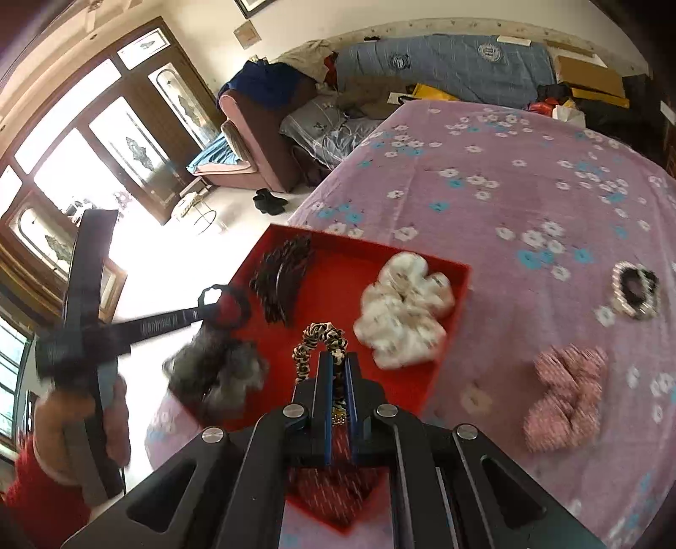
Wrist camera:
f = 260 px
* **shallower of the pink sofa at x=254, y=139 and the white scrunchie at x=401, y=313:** white scrunchie
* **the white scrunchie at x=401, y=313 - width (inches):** 2.7
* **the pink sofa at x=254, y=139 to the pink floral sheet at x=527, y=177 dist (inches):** 63.5
